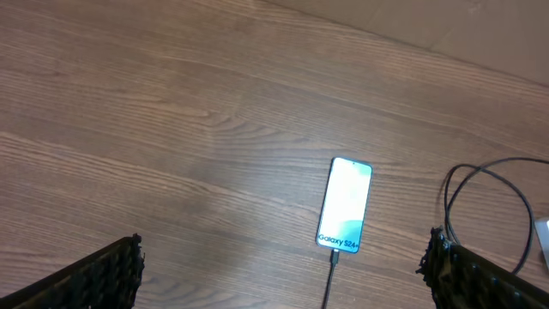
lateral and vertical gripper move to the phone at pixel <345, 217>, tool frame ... Right 12 centimeters, down 24 centimeters.
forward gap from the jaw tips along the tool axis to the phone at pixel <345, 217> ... 32 centimeters.
